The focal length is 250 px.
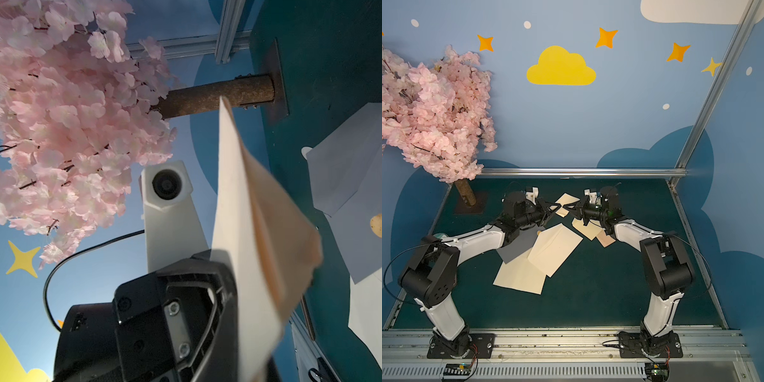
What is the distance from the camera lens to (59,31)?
395mm

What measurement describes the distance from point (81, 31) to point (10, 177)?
9.34 inches

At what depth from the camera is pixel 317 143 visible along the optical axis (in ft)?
1.21

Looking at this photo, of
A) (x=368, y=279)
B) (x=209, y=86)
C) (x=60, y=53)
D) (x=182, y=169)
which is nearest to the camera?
(x=182, y=169)

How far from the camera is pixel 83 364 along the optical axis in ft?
0.68

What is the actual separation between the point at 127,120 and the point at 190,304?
0.39 metres

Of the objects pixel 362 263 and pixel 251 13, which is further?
pixel 251 13

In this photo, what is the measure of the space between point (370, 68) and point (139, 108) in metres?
0.37

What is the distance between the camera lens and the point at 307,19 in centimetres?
32.9

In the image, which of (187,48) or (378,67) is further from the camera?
(187,48)

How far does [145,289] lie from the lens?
15.5cm

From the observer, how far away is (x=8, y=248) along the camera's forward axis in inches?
30.73

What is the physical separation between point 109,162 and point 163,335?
290mm

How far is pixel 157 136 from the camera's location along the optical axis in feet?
1.62

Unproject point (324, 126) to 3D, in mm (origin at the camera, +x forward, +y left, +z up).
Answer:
(336, -197, 89)

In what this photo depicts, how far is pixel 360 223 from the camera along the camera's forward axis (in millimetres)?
291

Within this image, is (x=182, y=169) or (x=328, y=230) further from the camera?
(x=328, y=230)

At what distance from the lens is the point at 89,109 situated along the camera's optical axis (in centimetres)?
43.5

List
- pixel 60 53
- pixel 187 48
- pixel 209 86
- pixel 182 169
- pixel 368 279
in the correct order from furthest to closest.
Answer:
pixel 187 48 > pixel 209 86 > pixel 60 53 > pixel 368 279 > pixel 182 169

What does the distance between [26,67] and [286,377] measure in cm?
93.5

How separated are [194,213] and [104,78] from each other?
393mm

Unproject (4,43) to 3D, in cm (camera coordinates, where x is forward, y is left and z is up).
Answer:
(38.2, 24.9, 18.9)

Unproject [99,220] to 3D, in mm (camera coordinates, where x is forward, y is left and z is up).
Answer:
(442, 143, -42)
